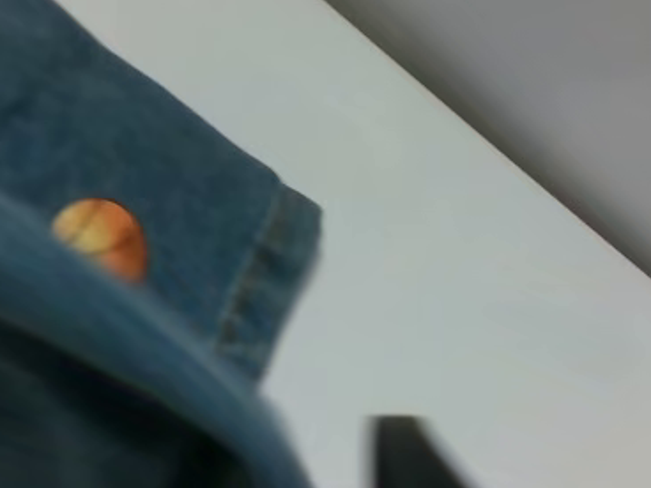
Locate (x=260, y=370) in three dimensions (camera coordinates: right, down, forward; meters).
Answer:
(-0.018, 0.036, 0.307)

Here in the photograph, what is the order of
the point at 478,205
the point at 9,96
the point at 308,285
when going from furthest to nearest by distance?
1. the point at 478,205
2. the point at 308,285
3. the point at 9,96

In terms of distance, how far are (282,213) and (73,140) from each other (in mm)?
68

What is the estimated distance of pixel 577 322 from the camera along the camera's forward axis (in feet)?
1.248

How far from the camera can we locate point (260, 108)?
1.086 ft

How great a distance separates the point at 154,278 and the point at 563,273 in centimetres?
15.9

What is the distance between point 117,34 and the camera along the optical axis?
310mm

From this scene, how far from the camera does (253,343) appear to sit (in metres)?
0.307

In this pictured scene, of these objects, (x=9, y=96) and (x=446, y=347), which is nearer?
(x=9, y=96)

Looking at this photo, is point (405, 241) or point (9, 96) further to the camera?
point (405, 241)

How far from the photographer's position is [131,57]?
31.1 cm

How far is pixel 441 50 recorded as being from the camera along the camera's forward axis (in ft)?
1.240

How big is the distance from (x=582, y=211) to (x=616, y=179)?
0.065 feet

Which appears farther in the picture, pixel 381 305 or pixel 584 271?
pixel 584 271

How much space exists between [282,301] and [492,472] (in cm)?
9.0

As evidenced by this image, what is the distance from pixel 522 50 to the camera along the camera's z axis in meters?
0.362

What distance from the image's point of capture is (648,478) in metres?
0.380

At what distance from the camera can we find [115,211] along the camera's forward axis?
286mm

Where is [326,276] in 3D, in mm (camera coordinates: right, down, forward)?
(0, 10, 329)

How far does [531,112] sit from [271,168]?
10.8cm

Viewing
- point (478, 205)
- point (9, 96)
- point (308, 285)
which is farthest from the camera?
point (478, 205)

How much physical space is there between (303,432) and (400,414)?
3.3cm

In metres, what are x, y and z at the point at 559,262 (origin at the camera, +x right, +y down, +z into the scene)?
(0.082, 0.006, 0.383)
